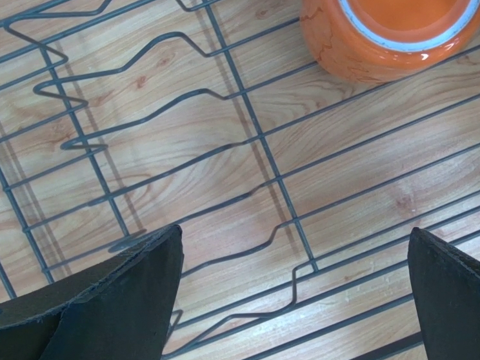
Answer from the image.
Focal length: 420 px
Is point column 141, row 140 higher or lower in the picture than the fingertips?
In the picture, point column 141, row 140 appears higher than the fingertips.
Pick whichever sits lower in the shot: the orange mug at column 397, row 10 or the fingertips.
The fingertips are lower in the shot.
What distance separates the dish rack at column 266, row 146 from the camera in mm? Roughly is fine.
Somewhere near 296 mm.
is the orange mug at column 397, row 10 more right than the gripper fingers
Yep
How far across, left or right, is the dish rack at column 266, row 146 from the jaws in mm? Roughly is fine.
For the dish rack at column 266, row 146: 22 mm to the left.
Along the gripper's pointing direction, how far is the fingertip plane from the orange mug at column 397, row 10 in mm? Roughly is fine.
103 mm from the fingertips.
